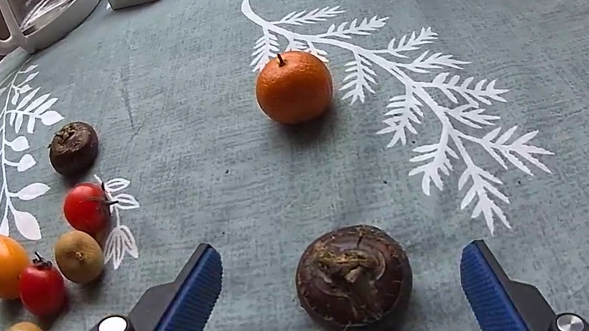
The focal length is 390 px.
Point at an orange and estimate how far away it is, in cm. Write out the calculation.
Location: (294, 90)
Edge pixels: (256, 87), (332, 87)
Size in the image = 332 - 256 = 76 px
Physical size ≈ 3.9 cm
Depth = focal length * physical size / size in the image = 390 * 3.9 / 76 = 20.0 cm
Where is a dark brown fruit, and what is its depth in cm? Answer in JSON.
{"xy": [353, 275], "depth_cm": 12.1}
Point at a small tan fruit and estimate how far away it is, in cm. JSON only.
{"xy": [79, 256], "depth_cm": 14.8}
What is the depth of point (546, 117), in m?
0.175
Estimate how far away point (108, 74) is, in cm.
28.5
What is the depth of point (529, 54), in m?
0.207
